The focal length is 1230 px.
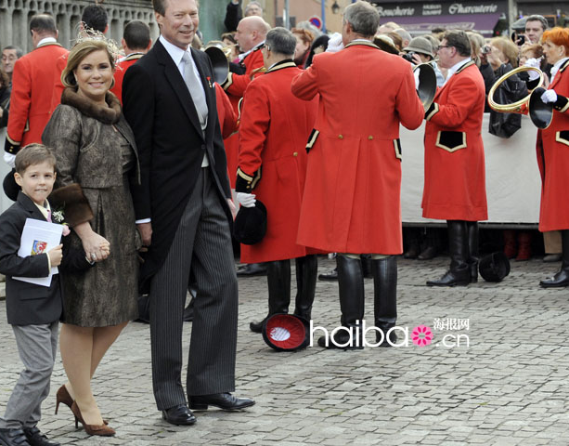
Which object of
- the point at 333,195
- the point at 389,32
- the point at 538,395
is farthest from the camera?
the point at 389,32

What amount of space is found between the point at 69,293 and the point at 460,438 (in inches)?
76.8

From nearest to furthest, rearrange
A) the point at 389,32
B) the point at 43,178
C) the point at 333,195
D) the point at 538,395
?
the point at 43,178 → the point at 538,395 → the point at 333,195 → the point at 389,32

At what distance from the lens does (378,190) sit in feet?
26.0

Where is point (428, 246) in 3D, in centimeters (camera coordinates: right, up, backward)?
(148, -24, -1269)

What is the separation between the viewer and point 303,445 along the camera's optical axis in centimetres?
566

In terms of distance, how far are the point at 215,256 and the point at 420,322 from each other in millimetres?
2904

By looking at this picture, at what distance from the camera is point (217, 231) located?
6325 millimetres

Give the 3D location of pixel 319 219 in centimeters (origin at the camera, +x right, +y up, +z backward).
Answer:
(23, 2, -799)

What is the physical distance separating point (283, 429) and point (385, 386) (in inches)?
40.7

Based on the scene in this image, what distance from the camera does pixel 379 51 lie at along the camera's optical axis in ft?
26.0

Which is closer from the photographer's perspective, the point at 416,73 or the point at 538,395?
the point at 538,395

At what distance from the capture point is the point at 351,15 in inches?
314

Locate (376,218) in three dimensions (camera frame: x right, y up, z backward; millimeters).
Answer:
(590, 27, -7917)

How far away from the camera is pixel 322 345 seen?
8.05 metres

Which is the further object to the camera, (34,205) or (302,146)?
(302,146)

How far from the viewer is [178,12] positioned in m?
6.17

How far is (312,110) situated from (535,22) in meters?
5.43

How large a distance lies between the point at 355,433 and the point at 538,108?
5.26 m

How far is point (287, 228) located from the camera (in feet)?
27.2

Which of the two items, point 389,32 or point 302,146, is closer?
point 302,146

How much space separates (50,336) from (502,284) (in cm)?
590

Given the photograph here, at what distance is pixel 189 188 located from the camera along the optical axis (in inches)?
242
